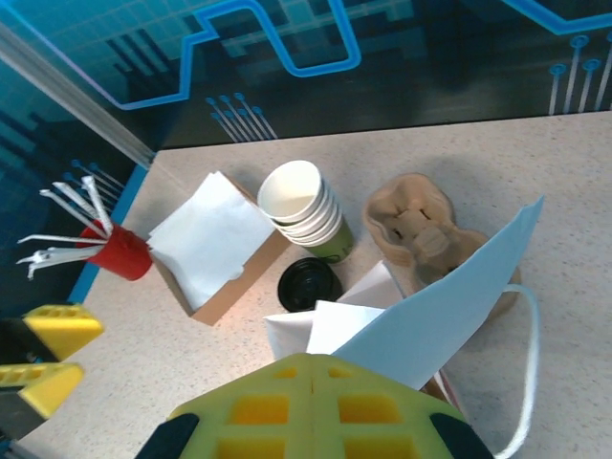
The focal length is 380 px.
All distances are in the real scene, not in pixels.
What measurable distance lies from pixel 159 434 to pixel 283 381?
1.00 inches

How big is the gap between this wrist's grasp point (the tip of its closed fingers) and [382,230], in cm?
41.1

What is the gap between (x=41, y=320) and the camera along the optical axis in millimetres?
326

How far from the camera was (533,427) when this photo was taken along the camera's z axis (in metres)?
0.406

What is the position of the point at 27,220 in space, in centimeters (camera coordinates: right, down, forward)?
(-60.2, -2.8, 79.6)

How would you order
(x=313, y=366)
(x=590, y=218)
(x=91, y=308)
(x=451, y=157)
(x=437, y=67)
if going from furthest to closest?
(x=91, y=308) → (x=451, y=157) → (x=437, y=67) → (x=590, y=218) → (x=313, y=366)

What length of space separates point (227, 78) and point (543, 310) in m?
0.625

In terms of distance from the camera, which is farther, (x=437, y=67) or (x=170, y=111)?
(x=170, y=111)

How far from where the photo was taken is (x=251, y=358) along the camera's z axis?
23.24 inches

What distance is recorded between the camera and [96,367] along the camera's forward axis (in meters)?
0.721

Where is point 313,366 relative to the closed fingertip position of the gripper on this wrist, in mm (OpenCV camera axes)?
(0, -6, -12)

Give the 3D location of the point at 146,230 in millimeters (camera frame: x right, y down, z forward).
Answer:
(-367, -6, 852)

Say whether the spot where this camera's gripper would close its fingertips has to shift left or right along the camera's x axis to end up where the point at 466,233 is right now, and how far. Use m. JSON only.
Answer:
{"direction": "right", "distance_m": 0.187}

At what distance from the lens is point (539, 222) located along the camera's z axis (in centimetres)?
50.3

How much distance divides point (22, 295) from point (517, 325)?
93.4 cm

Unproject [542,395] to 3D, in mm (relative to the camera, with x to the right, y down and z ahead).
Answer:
(264, 182, 416)

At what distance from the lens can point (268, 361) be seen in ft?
1.886

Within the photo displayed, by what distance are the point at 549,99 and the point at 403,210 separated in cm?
27.5

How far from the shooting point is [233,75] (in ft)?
2.212

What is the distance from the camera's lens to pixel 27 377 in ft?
0.908

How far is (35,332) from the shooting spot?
1.084 feet

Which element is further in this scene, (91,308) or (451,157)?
(91,308)

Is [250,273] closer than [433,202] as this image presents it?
No

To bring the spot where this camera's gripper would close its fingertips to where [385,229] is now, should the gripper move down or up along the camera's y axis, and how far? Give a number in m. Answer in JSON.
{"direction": "up", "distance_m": 0.040}

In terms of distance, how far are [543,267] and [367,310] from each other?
33.0 cm

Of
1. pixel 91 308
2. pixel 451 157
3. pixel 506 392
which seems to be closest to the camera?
pixel 506 392

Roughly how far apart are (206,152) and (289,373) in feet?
2.882
